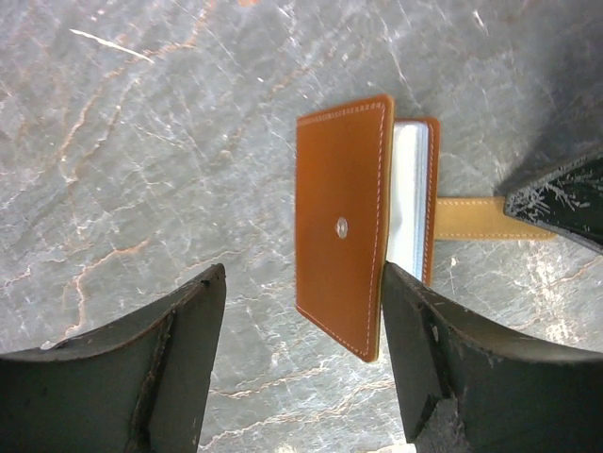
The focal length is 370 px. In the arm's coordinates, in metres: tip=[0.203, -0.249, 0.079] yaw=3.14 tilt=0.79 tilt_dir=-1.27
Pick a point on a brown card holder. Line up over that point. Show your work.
Brown card holder: at (344, 141)
Where the gripper would land: (325, 257)
Offset right in the image: about 0.011 m
Offset up in the image: about 0.056 m
Image right, in the arm's axes = (cos(yaw), sin(yaw)) = (cos(3.14), sin(3.14)) = (-1.000, 0.002)
Image up, in the arm's axes = (-sin(yaw), cos(yaw)) = (-0.002, -1.000)
Move = offset right * image right + offset up * image up = 0.011 * (-1.000, 0.002) + 0.056 * (-0.002, -1.000) = (-0.011, -0.056) m
New position = tip + move = (0.203, -0.249) + (-0.011, -0.056) = (0.192, -0.305) m
Distance to move = sqrt((-0.011)^2 + (-0.056)^2) = 0.057 m
Lined up before moving (within 0.02 m)? 0.057 >= 0.02, so no
